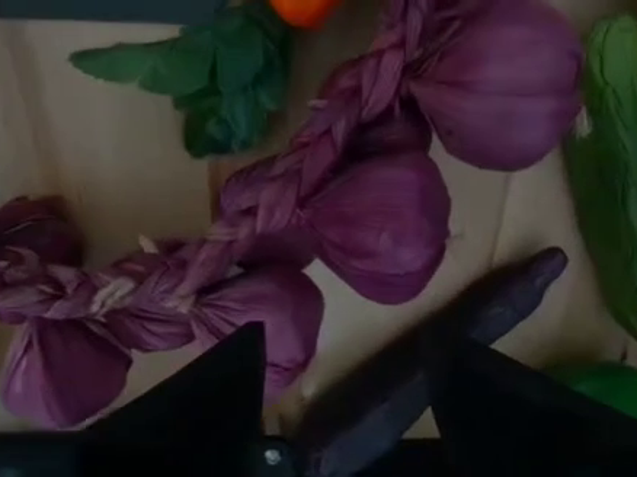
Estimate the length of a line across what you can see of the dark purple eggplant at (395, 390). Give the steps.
True span ≈ 16.5 cm
Endpoints: (303, 462), (567, 259)
Apparent span = √((567 - 303)² + (462 - 259)²) = 333 px
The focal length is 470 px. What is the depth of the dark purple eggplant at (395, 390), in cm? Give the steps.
Distance from the camera = focal length × true span / apparent span = 470 × 16.5 / 333 = 23.3 cm
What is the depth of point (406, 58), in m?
0.143
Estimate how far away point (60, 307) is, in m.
0.167
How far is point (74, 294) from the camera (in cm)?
16.8
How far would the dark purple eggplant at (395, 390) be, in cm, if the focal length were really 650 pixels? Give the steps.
Distance from the camera = focal length × true span / apparent span = 650 × 16.5 / 333 = 32.2 cm
